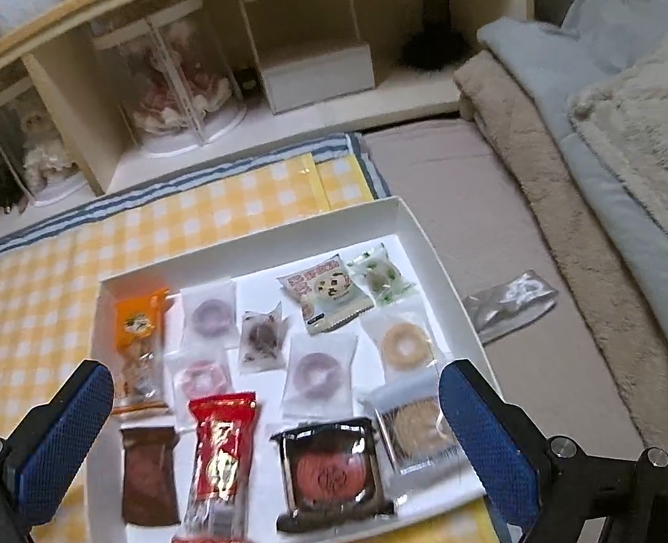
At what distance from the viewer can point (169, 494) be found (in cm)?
26.0

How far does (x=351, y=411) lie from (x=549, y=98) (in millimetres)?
360

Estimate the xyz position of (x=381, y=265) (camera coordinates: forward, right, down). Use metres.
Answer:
(0.364, 0.044, -0.005)

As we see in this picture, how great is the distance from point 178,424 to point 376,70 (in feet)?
2.00

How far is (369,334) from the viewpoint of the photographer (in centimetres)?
33.5

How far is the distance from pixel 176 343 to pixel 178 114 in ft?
1.14

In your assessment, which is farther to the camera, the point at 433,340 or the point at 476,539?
the point at 433,340

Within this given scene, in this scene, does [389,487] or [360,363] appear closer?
[389,487]

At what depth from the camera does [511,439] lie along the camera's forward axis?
0.249 feet

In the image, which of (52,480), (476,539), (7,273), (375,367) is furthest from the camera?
(7,273)

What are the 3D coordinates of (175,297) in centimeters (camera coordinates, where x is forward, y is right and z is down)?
(37.3, -15.7, 2.7)

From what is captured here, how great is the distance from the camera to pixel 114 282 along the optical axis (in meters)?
0.35

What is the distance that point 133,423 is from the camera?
296 mm

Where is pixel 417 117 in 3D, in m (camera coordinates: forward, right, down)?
(0.534, 0.126, -0.219)

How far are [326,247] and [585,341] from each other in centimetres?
27.7

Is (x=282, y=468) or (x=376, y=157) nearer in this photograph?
(x=282, y=468)

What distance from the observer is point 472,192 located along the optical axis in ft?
1.47

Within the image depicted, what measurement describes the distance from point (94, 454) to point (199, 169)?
0.38 metres

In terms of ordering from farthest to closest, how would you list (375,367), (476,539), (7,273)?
1. (7,273)
2. (375,367)
3. (476,539)

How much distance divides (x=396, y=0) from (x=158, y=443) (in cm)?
77.0

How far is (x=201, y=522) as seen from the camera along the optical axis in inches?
8.85

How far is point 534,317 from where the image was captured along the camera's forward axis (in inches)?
13.43

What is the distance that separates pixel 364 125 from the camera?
526 mm
